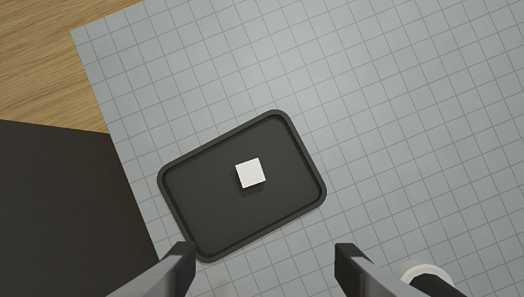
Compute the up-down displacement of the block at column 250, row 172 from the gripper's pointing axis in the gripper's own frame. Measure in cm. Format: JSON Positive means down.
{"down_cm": -2.0}

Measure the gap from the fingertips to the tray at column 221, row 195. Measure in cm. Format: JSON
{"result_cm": 25.6}

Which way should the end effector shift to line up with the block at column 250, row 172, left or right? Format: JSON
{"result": "left"}

